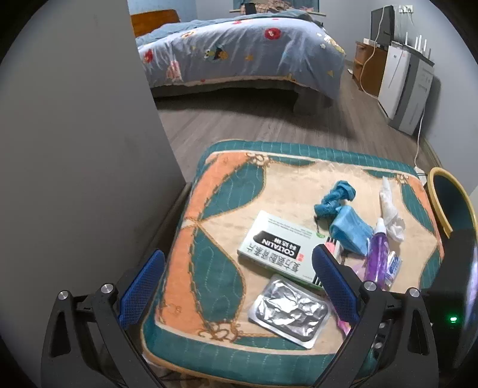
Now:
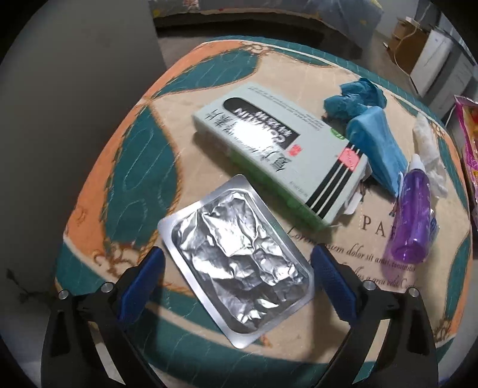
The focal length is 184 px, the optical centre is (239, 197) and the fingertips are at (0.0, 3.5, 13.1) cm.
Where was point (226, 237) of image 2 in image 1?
[283, 305]
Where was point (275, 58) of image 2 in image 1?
[275, 168]
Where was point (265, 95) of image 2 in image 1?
[275, 223]
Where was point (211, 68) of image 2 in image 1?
[232, 187]
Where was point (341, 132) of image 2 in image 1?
[326, 228]
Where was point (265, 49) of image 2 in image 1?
[266, 159]
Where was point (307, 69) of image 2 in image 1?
[299, 172]
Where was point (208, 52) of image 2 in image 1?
[224, 168]
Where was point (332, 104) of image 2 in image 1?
[319, 211]
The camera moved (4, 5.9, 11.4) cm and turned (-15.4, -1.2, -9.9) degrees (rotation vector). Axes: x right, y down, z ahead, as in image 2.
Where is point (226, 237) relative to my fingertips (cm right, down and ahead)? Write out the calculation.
Same point in image 1: (283, 305)
Lens distortion: too large to triangulate
Depth: about 10.7 cm
Right of the camera = (x - centre x) * depth / focal length = (226 - 239) * 10.7 / 184 = -0.8 cm
Down from the camera = (y - centre y) * depth / focal length = (237 - 197) * 10.7 / 184 = 2.3 cm
From the fingertips = (right, down, depth) - fingertips = (-0.8, 2.3, 10.7) - (0.0, 3.5, 13.1) = (-0.8, -1.2, -2.4) cm
Is that point where the fingertips would close? maybe
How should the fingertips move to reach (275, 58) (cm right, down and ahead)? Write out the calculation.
Same point in image 1: (275, 168)
Lens distortion: too large to triangulate
Depth: about 18.9 cm
Right of the camera: about 4.7 cm
Down from the camera: about -18.3 cm
From the fingertips = (right, down, depth) - fingertips = (4.7, -18.3, 18.9) - (0.0, 3.5, 13.1) = (4.7, -21.8, 5.8) cm
Is that point where the fingertips would close? no
